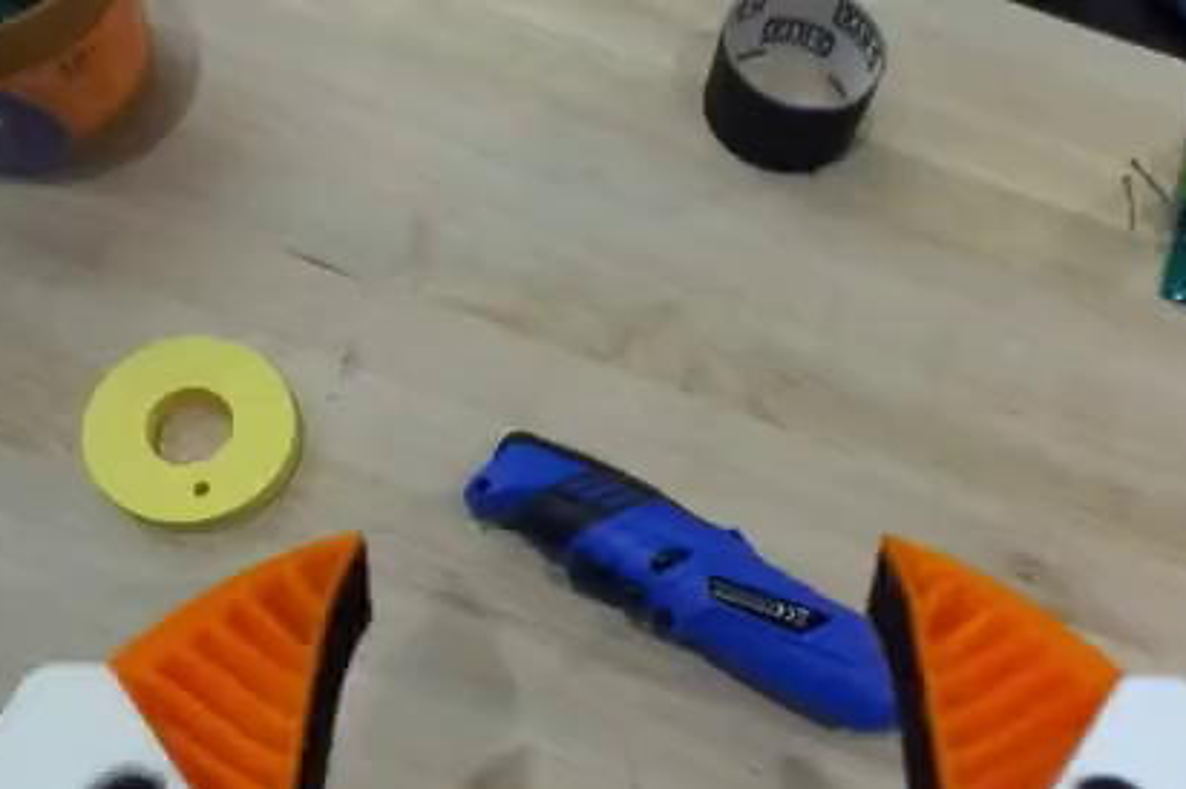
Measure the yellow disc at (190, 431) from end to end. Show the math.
Physical size ≈ 9.1 cm
Endpoints: (84, 431), (300, 431)
Size in pixels = 300 - 84 = 216 px
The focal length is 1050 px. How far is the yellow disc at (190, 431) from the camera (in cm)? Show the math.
Depth = focal length * physical size / size in pixels = 1050 * 9.1 / 216 = 44.2 cm
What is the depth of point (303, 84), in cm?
54.2
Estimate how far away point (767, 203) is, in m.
0.546
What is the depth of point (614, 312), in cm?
51.4
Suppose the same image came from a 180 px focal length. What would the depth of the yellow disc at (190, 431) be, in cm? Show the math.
Depth = focal length * physical size / size in pixels = 180 * 9.1 / 216 = 7.6 cm
